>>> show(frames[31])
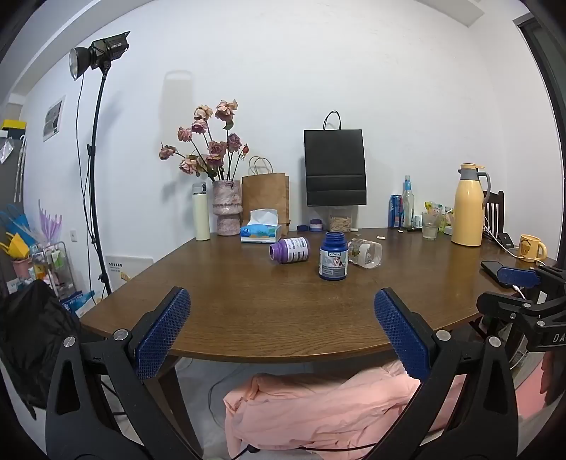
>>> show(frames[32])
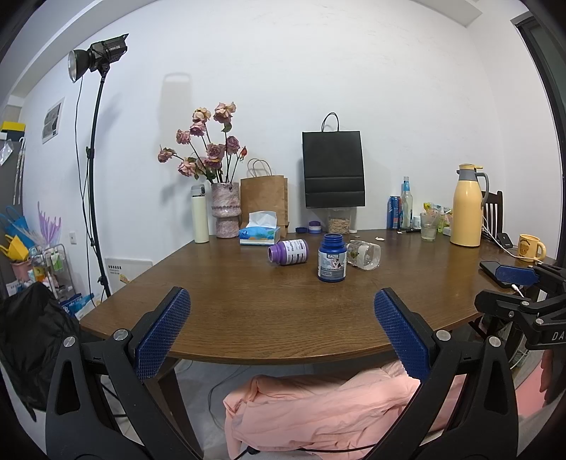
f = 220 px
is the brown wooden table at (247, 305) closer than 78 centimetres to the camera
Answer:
yes
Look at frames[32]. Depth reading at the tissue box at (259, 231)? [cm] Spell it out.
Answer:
seventy-eight centimetres
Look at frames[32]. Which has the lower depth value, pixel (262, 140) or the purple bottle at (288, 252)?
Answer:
the purple bottle at (288, 252)
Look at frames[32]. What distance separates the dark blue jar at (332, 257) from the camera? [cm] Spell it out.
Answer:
forty-four centimetres
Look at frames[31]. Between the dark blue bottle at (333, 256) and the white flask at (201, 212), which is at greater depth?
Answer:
the white flask
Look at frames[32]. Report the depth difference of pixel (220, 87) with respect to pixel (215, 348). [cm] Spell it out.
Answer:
sixty-five centimetres
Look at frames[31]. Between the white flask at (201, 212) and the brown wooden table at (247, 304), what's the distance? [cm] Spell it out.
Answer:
fifty-six centimetres
